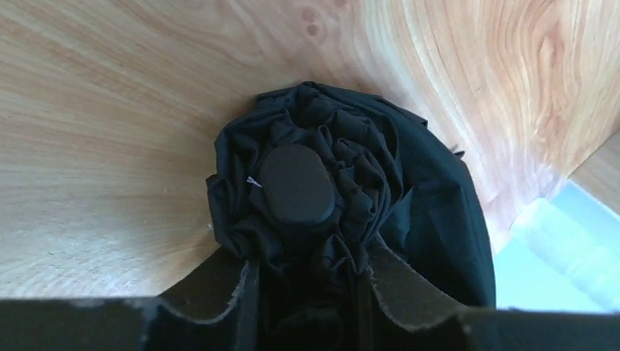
the point at (186, 39) depth from viewpoint	9.5 cm.
the point at (136, 71) depth from viewpoint	9.3 cm.
the point at (576, 249) z-depth	54.0 cm.
point-to-point distance the point at (153, 45)–the point at (236, 336)	6.1 cm.
range to the point at (236, 336)	6.6 cm.
distance from camera to the point at (153, 45)	9.1 cm.
